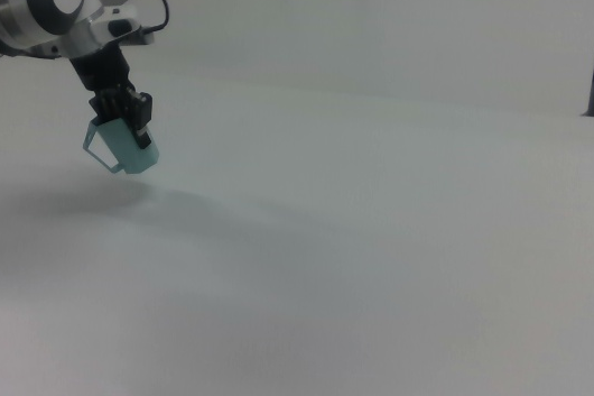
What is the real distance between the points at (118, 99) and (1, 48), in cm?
20.0
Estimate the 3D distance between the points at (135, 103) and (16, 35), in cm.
21.3
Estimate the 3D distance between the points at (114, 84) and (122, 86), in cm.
1.4
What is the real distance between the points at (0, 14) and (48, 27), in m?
0.061
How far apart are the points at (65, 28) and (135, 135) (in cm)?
24.3
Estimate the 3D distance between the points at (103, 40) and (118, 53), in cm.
4.2
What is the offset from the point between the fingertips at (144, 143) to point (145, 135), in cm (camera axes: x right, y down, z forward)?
0.5, -1.3, -2.1
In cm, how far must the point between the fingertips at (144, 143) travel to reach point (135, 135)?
2.7
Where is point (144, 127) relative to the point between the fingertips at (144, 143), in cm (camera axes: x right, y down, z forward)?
0.4, -2.6, -2.4
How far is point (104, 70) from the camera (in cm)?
100.4
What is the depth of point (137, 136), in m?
1.083
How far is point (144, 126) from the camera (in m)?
1.082
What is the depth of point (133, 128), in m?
1.072
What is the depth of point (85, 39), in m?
0.973
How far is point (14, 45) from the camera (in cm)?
89.0
